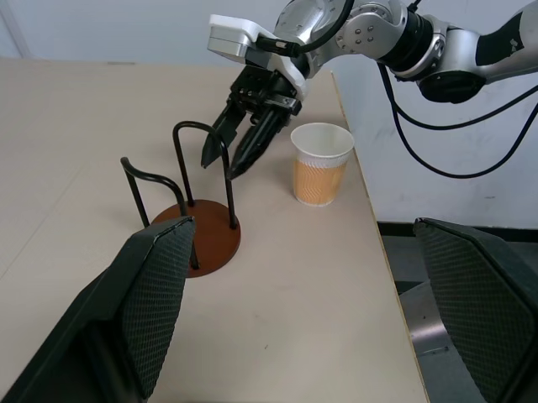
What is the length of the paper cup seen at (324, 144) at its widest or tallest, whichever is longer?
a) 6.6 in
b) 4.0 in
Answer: b) 4.0 in
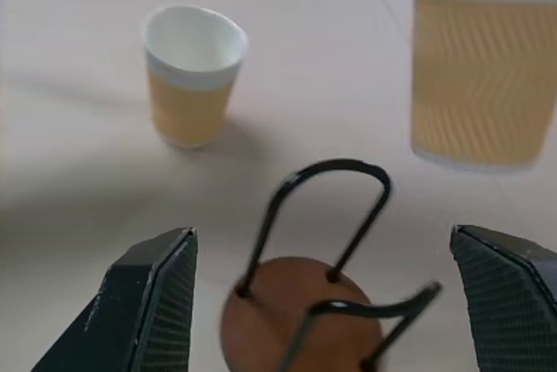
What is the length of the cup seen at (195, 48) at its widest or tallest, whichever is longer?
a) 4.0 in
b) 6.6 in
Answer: a) 4.0 in
